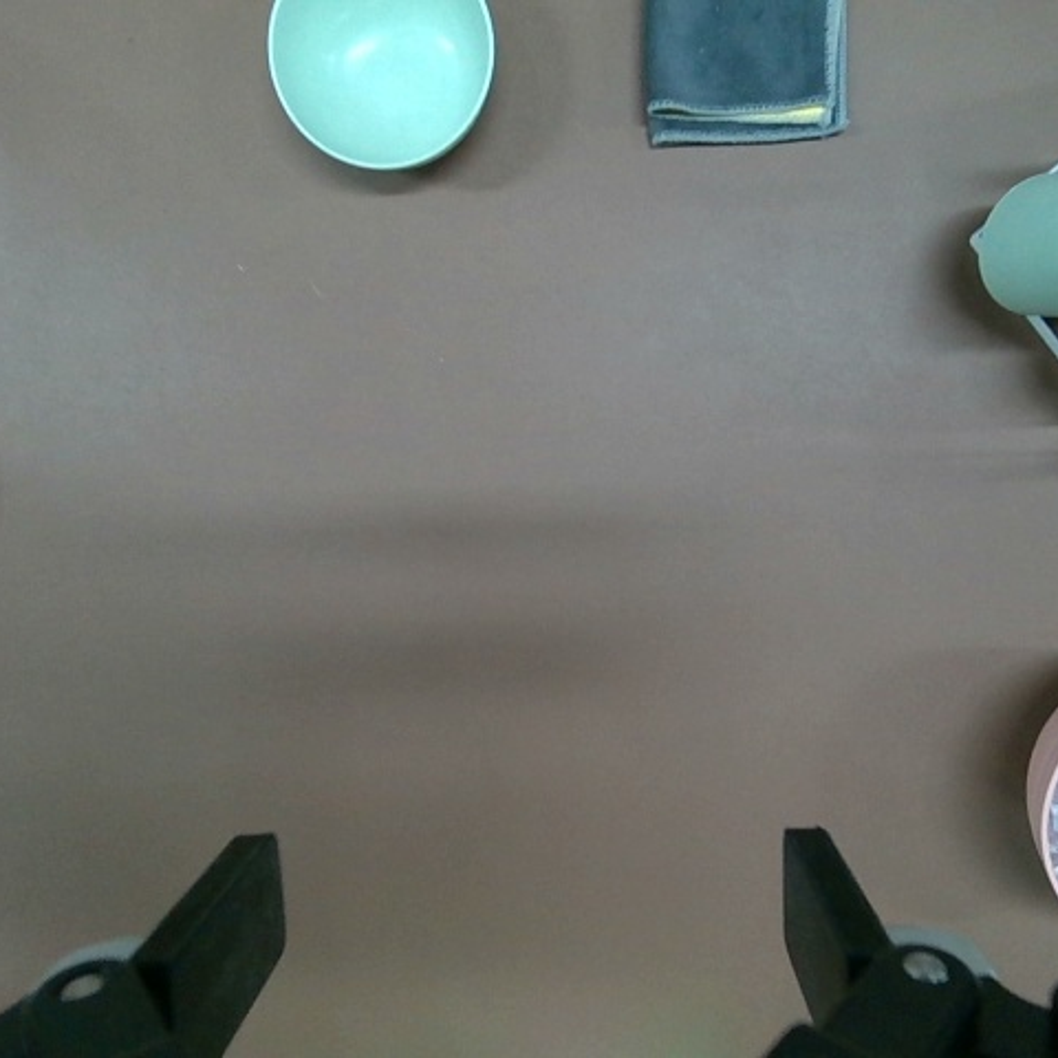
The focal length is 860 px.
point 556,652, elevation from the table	0 cm.
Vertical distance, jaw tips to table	43 cm.
